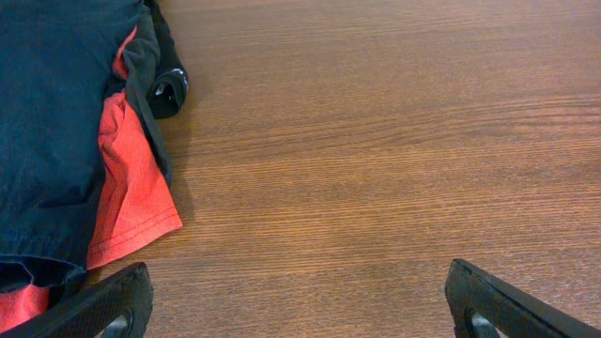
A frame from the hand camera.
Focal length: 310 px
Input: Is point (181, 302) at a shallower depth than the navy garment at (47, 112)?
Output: yes
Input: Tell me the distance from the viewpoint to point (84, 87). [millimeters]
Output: 266 mm
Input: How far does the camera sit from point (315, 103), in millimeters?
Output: 295 mm
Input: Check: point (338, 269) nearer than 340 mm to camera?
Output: yes
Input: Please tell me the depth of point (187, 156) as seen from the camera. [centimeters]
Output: 26.5 cm
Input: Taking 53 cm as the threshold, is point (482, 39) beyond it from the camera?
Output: no
